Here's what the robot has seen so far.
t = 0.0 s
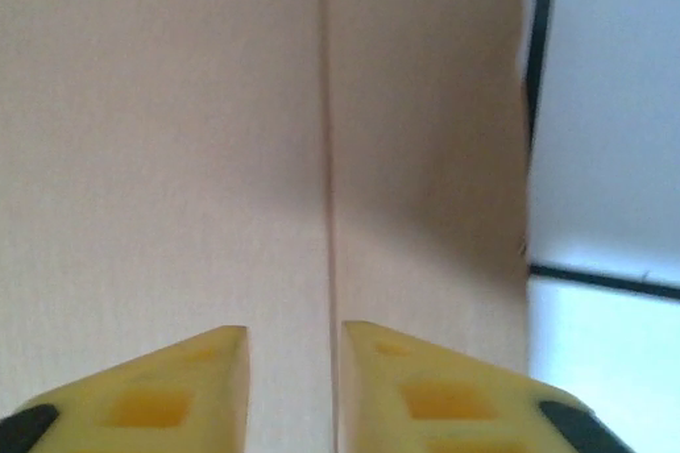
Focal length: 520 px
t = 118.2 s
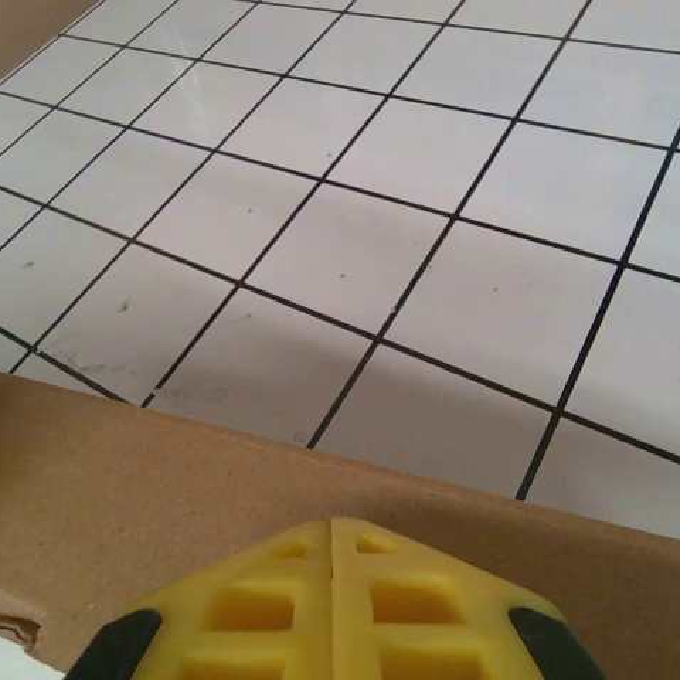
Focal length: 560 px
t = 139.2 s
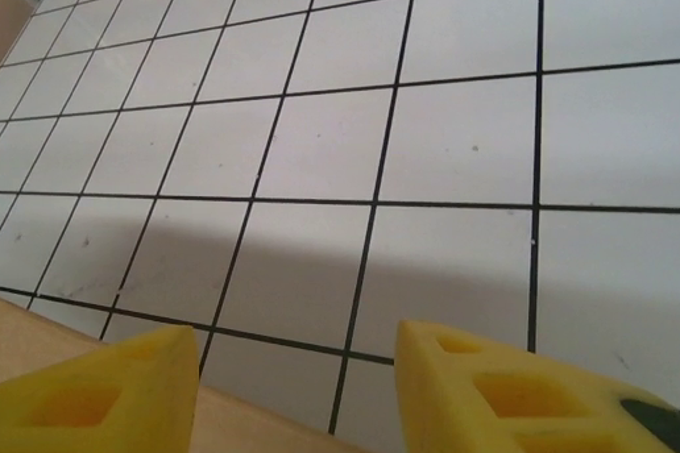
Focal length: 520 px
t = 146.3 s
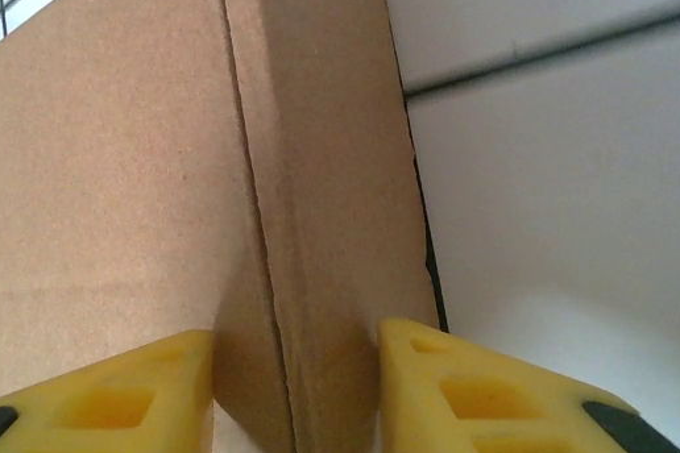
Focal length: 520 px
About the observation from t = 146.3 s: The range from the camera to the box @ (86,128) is 0.116 m.
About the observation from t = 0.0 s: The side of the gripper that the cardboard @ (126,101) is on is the left.
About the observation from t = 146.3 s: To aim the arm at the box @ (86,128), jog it 0.046 m to the left and 0.027 m up.
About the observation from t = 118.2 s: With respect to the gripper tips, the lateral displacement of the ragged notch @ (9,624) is 0.061 m to the left.
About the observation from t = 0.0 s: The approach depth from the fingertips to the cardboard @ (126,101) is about 0.079 m.
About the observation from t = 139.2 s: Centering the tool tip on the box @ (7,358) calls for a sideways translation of 0.112 m to the left.
